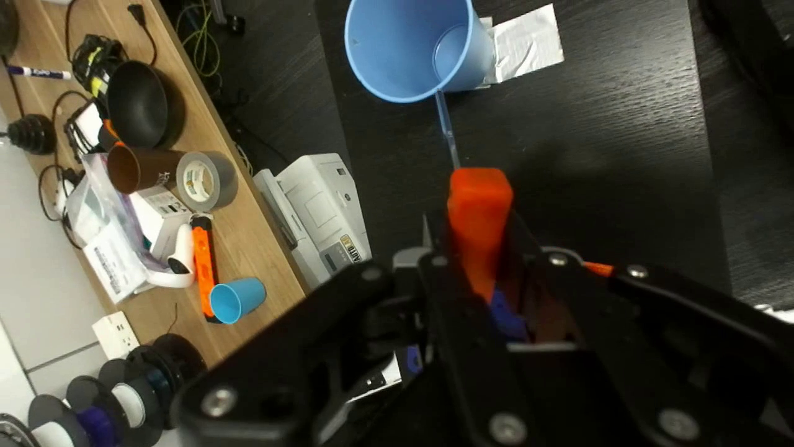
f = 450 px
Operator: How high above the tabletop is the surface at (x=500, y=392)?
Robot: About 35.4 centimeters.
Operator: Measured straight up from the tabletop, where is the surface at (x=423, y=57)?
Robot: About 2.8 centimeters.
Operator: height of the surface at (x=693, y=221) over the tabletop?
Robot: About 0.0 centimeters.
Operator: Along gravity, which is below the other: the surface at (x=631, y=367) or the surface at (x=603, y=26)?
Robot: The surface at (x=603, y=26).
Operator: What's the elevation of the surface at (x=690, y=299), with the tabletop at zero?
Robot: About 29.9 centimeters.
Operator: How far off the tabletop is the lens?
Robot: About 42.4 centimeters.
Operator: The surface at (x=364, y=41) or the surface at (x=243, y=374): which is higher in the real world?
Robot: The surface at (x=243, y=374).
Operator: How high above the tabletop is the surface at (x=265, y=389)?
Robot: About 36.6 centimeters.
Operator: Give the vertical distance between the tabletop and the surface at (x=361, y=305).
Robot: About 33.2 centimeters.
